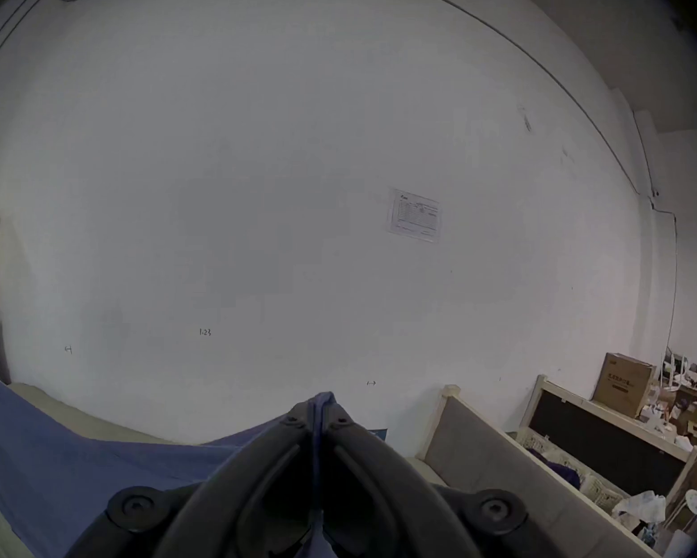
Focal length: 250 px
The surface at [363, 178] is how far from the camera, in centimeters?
84.3 centimeters
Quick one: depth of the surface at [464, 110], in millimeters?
950 millimeters
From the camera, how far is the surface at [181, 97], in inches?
25.3 inches
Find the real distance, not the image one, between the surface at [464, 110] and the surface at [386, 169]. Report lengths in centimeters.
57.6 centimeters
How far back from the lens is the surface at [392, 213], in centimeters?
87.8 centimeters
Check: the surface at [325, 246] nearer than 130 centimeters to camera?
Yes
